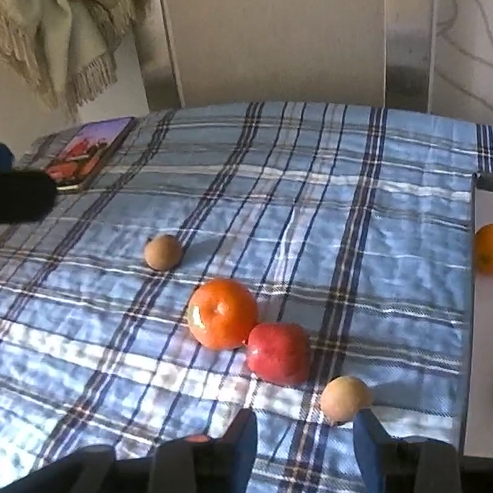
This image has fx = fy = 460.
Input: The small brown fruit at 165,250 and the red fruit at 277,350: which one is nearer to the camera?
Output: the red fruit
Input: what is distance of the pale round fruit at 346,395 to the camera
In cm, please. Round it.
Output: approximately 21 cm
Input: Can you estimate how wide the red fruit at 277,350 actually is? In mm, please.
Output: approximately 31 mm
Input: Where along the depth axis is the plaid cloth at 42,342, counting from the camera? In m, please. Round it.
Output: approximately 0.27 m
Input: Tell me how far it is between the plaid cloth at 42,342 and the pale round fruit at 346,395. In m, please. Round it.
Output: approximately 0.20 m
